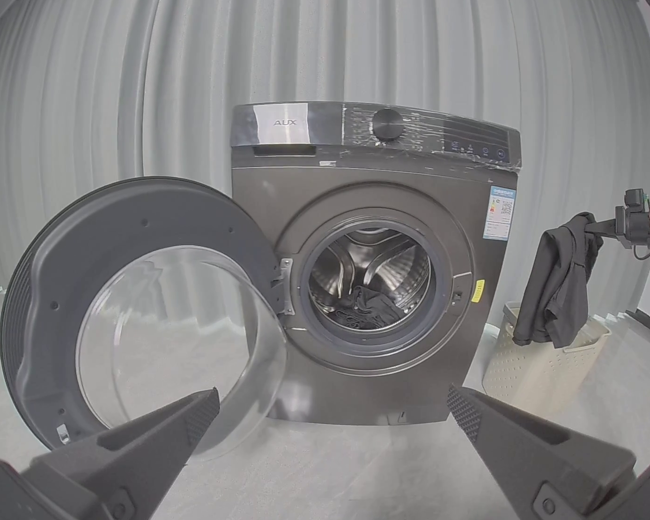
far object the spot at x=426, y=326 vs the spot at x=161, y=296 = the spot at x=426, y=326
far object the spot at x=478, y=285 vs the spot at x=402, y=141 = the spot at x=478, y=285
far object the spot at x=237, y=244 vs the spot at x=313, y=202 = the spot at x=313, y=202
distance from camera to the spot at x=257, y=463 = 526 mm
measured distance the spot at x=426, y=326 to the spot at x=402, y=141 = 411 mm
